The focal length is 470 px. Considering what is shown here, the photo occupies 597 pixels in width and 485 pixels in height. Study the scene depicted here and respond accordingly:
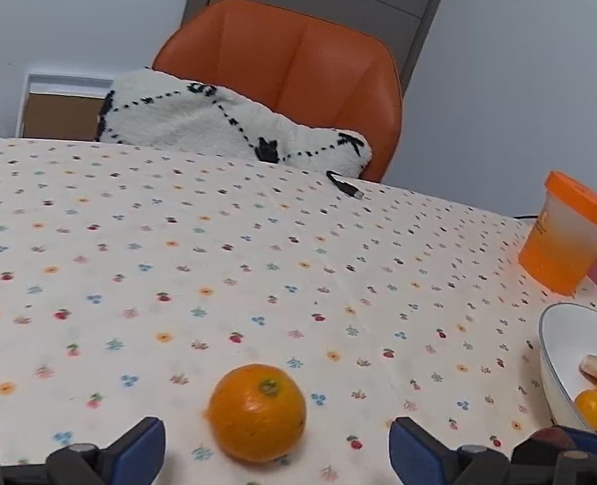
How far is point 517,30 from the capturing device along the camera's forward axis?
4.044 feet

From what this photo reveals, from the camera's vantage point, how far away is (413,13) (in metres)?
1.609

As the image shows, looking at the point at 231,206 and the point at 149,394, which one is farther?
the point at 231,206

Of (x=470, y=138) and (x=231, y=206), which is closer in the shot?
(x=231, y=206)

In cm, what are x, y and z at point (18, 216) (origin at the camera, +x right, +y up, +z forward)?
(-18.0, 2.3, 26.6)

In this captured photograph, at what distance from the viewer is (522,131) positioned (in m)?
1.220

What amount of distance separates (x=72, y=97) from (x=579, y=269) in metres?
1.438

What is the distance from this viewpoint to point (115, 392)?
0.586 ft

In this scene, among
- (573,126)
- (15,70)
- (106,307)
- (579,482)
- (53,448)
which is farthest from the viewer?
(15,70)

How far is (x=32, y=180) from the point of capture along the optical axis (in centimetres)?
30.8

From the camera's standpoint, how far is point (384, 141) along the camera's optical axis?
82.4 centimetres

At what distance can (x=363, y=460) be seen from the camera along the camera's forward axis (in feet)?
0.617

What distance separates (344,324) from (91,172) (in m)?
0.230

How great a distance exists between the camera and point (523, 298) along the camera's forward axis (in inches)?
15.44

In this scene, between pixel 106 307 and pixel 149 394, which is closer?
pixel 149 394

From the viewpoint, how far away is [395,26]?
1624 millimetres

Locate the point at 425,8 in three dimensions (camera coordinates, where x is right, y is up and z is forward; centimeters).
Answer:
(48.6, 91.8, 160.7)

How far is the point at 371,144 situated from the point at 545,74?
2.340 feet

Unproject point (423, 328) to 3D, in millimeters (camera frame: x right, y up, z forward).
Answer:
(81, -54, 294)

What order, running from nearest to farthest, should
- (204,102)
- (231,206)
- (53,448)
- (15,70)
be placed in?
(53,448)
(231,206)
(204,102)
(15,70)

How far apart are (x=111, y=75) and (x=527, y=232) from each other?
4.516 ft

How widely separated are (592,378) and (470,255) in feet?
0.568

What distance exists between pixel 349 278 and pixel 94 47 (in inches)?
56.42
